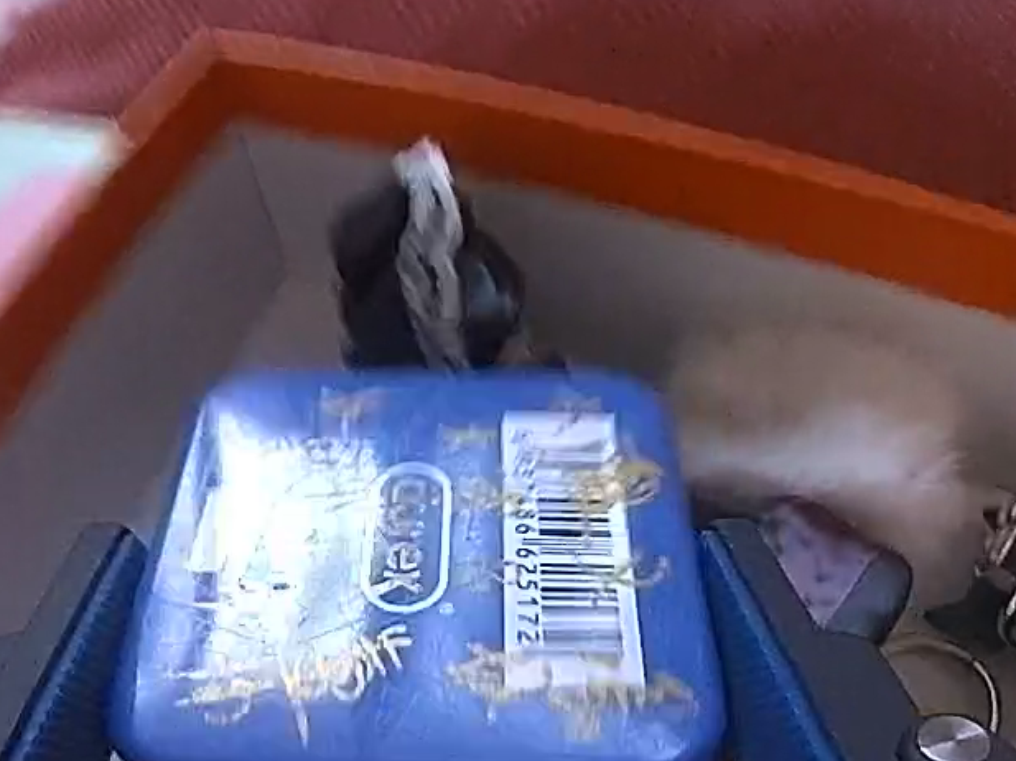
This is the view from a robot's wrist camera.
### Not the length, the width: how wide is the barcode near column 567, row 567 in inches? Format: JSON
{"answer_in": 0.5}

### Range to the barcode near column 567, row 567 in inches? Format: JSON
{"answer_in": 4.0}

